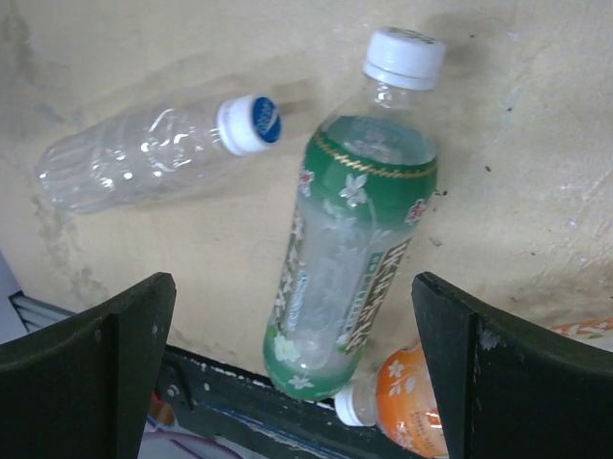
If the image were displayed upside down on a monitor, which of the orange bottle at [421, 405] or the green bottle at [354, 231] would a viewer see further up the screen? The orange bottle.
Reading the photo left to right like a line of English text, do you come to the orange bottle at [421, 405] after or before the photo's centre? After.
